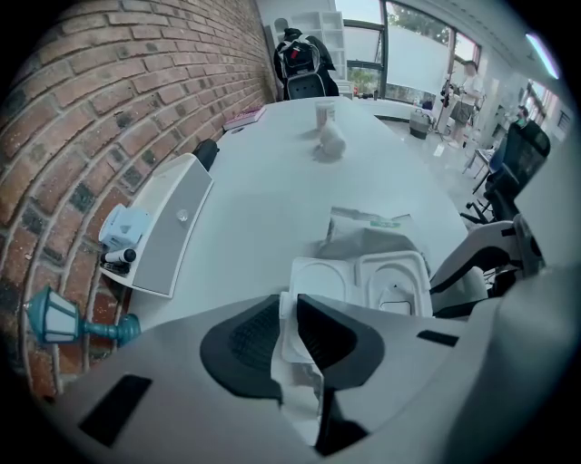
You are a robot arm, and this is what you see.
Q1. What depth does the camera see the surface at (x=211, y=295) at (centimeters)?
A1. The camera is separated from the surface at (x=211, y=295) by 14.6 cm.

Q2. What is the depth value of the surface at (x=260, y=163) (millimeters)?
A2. In camera coordinates, the surface at (x=260, y=163) has a depth of 276 mm.

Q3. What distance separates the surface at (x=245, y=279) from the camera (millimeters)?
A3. The surface at (x=245, y=279) sits 151 mm from the camera.

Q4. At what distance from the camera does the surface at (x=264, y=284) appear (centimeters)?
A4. The distance between the lens and the surface at (x=264, y=284) is 14.5 cm.

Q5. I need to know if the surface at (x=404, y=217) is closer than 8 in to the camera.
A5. yes

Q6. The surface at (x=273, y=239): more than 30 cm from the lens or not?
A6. no

